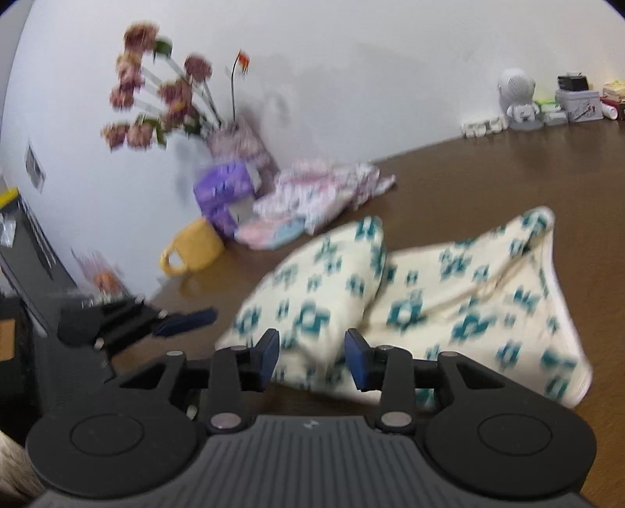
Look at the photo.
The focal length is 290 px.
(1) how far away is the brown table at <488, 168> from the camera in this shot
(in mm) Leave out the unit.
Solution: 367
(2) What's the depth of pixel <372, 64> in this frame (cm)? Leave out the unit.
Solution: 53.3
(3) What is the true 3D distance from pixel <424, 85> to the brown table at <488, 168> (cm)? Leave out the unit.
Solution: 29.6
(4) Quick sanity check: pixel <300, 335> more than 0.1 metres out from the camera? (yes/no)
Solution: Yes.
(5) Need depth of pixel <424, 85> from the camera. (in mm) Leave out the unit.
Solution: 524
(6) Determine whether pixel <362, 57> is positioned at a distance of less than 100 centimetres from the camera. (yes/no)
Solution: Yes.
